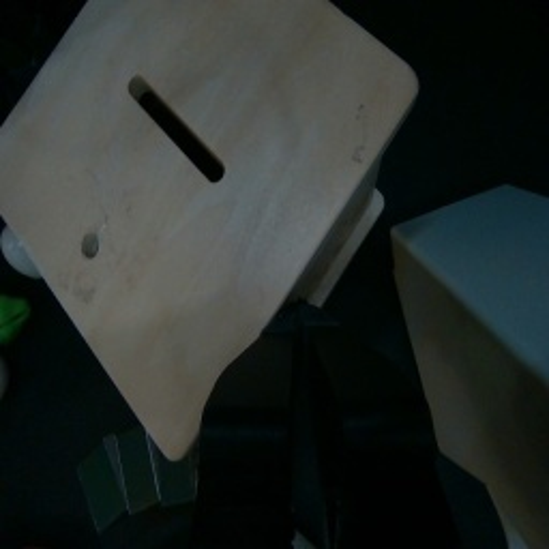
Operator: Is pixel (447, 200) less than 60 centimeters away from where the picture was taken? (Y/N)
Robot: Y
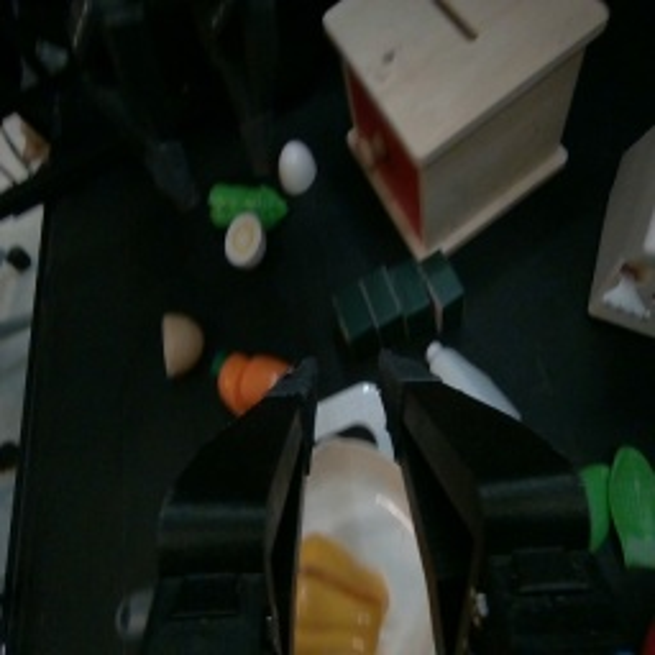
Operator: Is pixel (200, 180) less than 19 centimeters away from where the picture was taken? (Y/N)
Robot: N
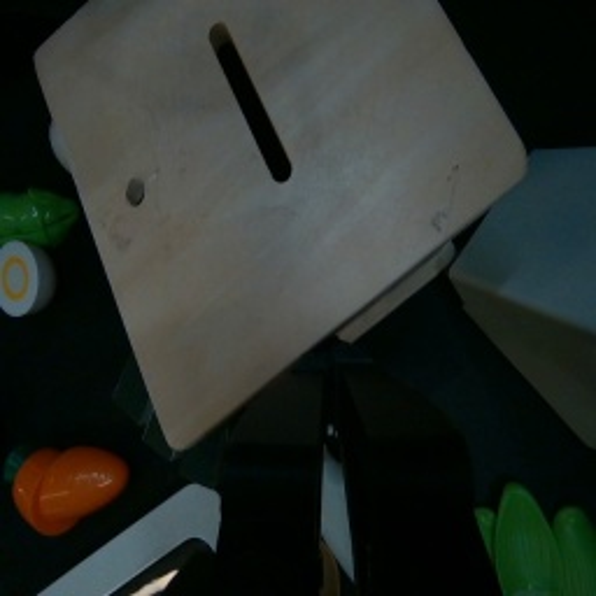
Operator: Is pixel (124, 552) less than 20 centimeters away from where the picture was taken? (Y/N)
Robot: N
